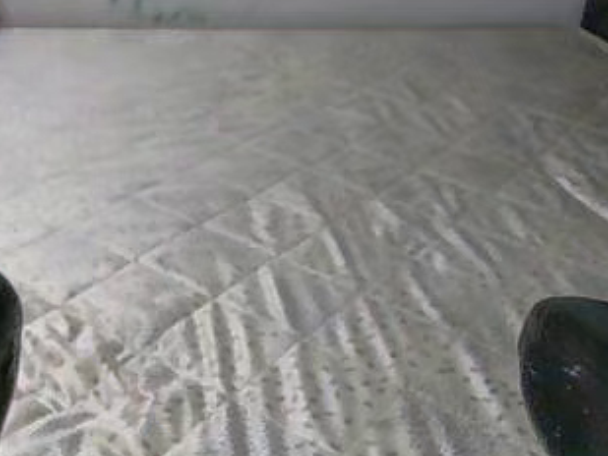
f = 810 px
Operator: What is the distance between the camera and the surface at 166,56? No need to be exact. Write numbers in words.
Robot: forty-nine inches
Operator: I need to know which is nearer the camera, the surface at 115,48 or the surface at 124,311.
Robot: the surface at 124,311
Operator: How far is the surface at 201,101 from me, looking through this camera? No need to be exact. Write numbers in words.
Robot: forty-four inches
